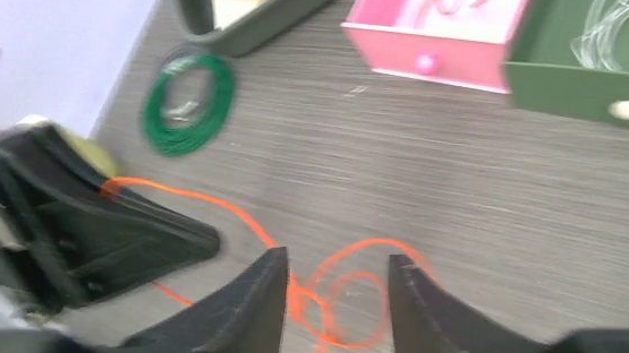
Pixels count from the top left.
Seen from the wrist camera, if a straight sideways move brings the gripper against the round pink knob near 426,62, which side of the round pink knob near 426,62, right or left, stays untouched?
right
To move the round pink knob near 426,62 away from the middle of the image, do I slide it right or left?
right
